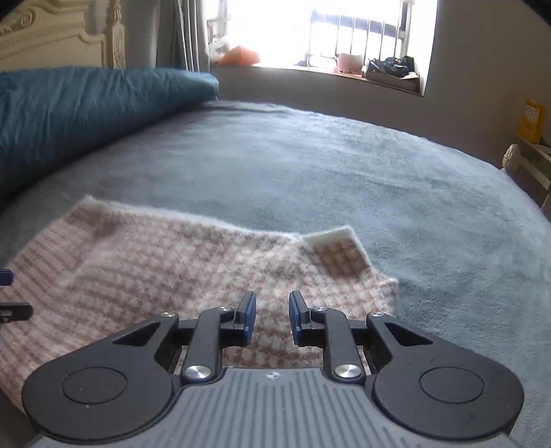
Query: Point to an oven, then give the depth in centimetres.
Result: This photo doesn't show any oven.
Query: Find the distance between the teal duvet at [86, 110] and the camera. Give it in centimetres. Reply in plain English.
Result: Maybe 50.0 cm.
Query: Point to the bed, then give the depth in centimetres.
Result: [344, 165], 53.2 cm
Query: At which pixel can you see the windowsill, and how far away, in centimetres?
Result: [319, 69], 149.6 cm
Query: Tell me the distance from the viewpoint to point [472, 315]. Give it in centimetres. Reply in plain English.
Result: It's 24.4 cm away.
